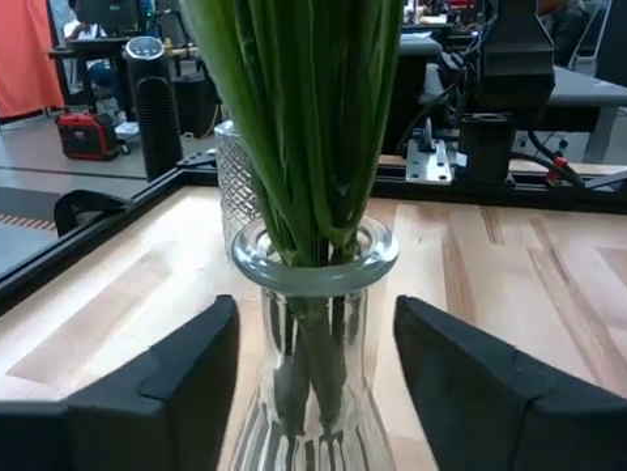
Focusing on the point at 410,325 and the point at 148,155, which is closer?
the point at 410,325

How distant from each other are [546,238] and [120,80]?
4.01 meters

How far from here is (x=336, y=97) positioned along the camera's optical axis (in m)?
0.07

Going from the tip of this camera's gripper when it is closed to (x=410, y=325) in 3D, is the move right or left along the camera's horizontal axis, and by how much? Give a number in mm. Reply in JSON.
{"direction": "right", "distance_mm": 20}

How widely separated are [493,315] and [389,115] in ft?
1.84

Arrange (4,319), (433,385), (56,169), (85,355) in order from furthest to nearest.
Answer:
(56,169), (4,319), (85,355), (433,385)

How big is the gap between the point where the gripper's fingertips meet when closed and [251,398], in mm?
146

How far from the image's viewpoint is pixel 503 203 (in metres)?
0.48

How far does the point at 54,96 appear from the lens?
509.1 centimetres

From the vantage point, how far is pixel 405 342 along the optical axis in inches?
3.91

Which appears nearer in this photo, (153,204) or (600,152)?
(153,204)

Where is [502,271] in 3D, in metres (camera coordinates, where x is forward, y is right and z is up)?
(0.355, 0.152, -0.029)

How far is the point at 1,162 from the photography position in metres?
3.53

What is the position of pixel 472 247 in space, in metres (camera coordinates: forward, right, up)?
(0.393, 0.142, -0.011)

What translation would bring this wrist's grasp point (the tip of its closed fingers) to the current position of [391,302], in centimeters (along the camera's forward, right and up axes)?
(20.6, 5.5, -2.9)

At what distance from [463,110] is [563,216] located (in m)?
0.15

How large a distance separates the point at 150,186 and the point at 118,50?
3.54m

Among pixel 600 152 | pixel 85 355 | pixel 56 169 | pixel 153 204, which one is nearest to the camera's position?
pixel 85 355

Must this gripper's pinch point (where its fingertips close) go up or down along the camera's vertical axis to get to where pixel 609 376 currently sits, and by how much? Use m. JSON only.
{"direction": "down", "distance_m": 0.060}

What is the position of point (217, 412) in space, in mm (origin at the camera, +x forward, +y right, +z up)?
(81, -19, -35)

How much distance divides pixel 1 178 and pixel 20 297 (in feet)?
12.05

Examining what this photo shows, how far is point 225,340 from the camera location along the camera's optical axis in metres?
0.09

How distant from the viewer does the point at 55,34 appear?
15.819 feet

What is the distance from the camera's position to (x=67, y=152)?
3506mm

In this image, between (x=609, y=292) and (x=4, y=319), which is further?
(x=609, y=292)

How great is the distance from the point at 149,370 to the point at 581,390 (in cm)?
6.5

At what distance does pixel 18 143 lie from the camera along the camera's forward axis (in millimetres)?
4117
